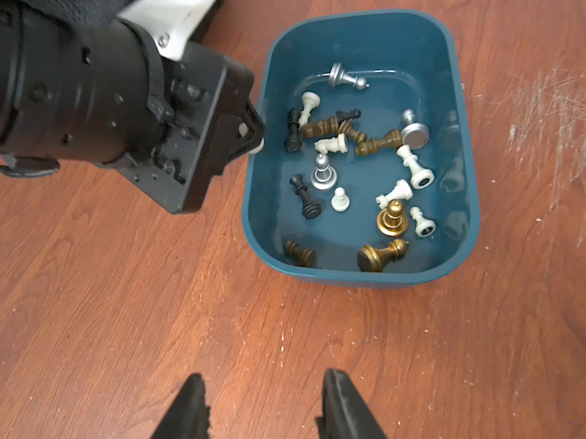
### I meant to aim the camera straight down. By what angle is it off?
Around 26°.

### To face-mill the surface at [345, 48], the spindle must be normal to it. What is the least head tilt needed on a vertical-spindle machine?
Around 83°.

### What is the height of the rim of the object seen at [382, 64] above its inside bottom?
Around 62 mm.

